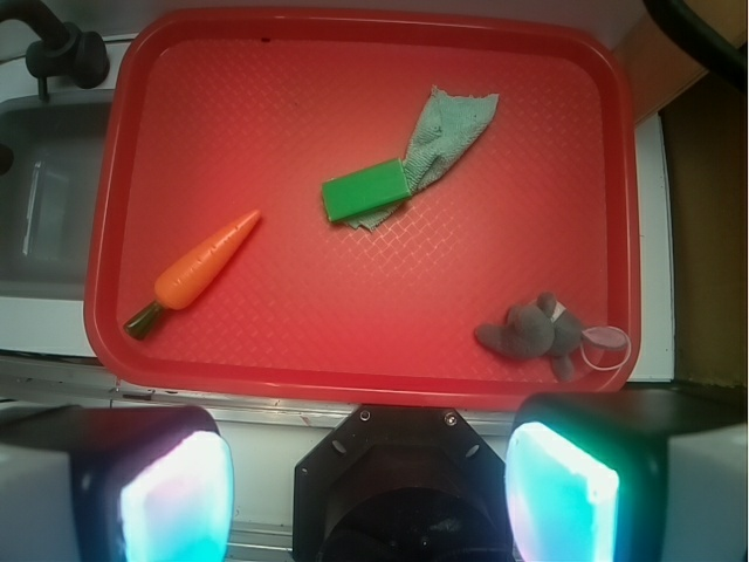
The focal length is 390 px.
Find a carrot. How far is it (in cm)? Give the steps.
Location: (205, 261)
Edges: (127, 330), (260, 216)
Apparent size = √((260 - 127)² + (330 - 216)²) = 175 px
True size ≈ 13.4 cm
Distance from the camera = focal length · true size / apparent size = 390 · 13.4 / 175 = 29.9 cm
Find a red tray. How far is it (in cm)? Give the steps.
Location: (291, 335)
Edges: (99, 191), (637, 223)
Apparent size = √((637 - 99)² + (223 - 191)²) = 539 px
True size ≈ 42.3 cm
Distance from the camera = focal length · true size / apparent size = 390 · 42.3 / 539 = 30.6 cm
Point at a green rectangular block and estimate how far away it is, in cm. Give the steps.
Location: (366, 191)
Edges: (324, 204), (406, 177)
Apparent size = √((406 - 324)² + (204 - 177)²) = 86 px
True size ≈ 6.3 cm
Distance from the camera = focal length · true size / apparent size = 390 · 6.3 / 86 = 28.6 cm
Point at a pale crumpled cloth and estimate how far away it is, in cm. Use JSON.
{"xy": [452, 135], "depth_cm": 29.8}
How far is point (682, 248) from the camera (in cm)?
29.5
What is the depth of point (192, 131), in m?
0.312
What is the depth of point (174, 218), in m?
0.306
